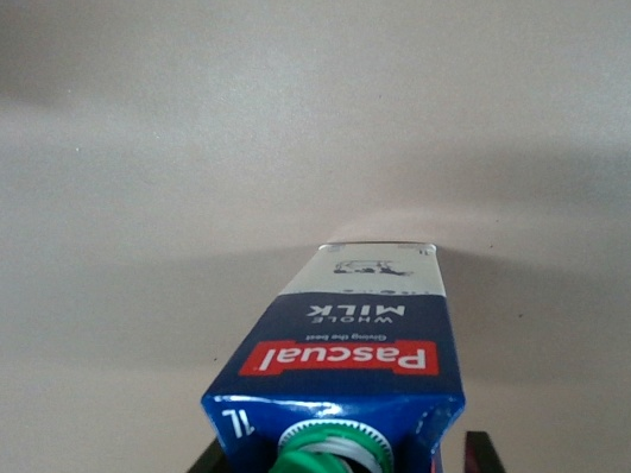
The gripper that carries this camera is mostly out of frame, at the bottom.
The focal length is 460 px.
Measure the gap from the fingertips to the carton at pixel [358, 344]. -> ~48 millimetres
